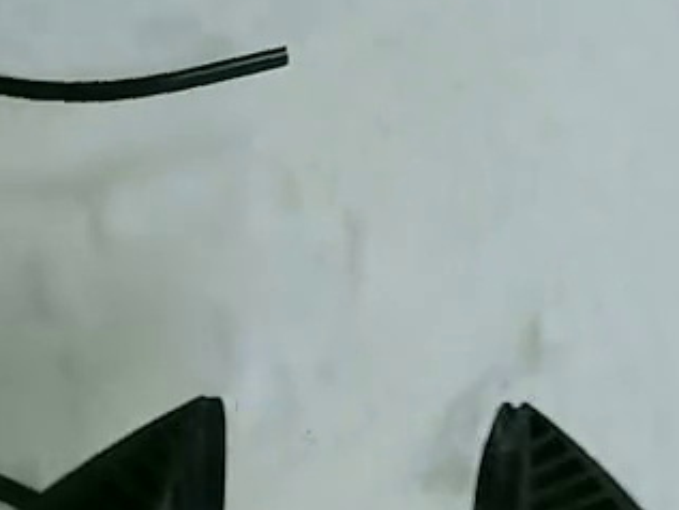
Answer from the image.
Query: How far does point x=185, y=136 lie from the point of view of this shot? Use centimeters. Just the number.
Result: 22.7
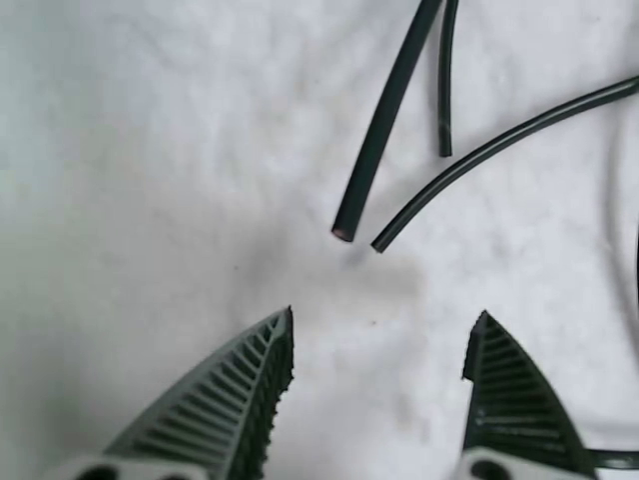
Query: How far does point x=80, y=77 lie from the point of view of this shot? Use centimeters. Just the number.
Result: 14.7
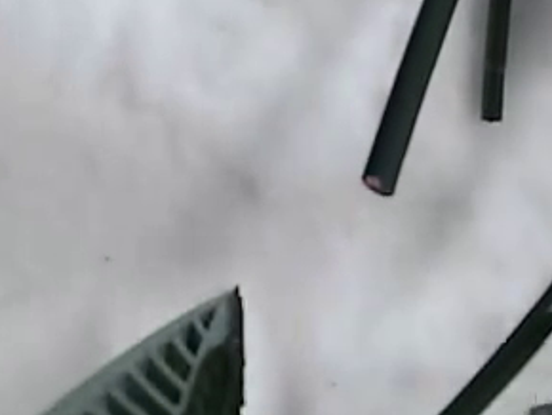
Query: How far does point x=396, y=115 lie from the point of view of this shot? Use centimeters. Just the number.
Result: 11.0
